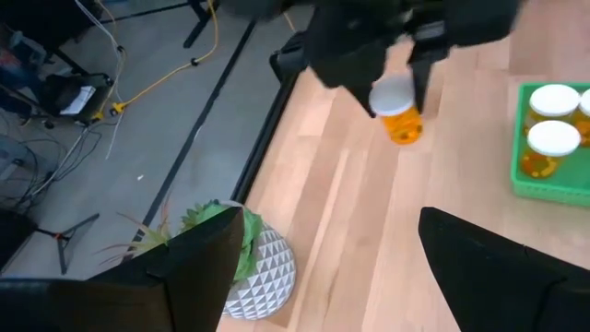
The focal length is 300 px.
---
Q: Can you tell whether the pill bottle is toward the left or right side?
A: right
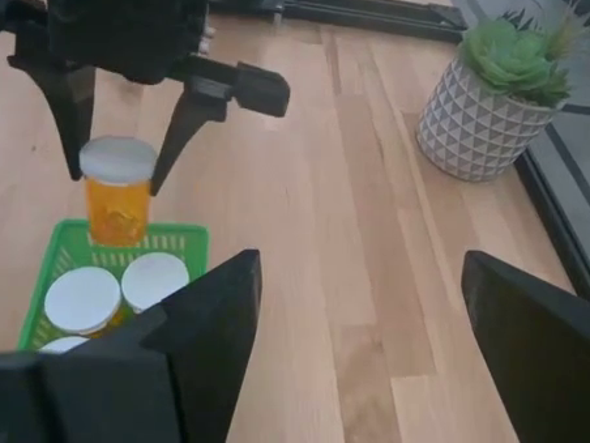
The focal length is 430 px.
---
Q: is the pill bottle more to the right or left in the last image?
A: left
